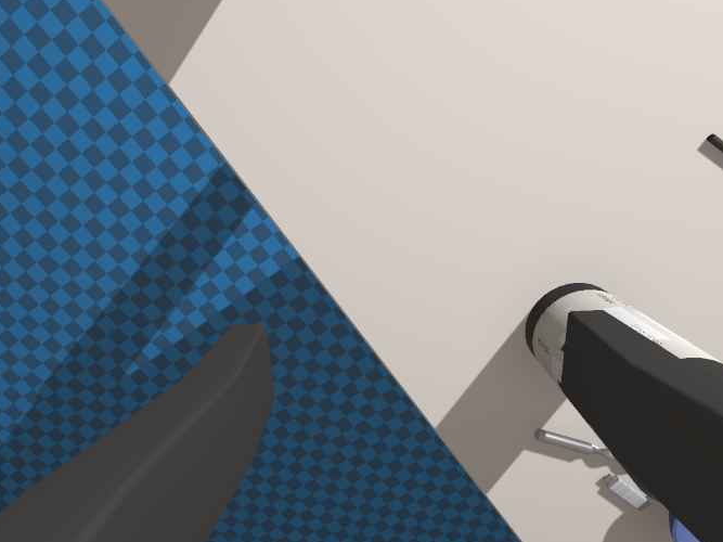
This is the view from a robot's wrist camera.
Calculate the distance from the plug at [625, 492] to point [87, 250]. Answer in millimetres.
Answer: About 1181 millimetres.
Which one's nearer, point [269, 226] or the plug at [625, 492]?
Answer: The plug at [625, 492].
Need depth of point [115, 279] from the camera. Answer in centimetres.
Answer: About 108.6 centimetres.
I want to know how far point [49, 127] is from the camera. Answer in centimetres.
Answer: About 97.8 centimetres.
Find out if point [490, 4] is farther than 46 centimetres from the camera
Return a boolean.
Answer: False
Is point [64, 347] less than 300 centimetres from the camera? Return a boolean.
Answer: True
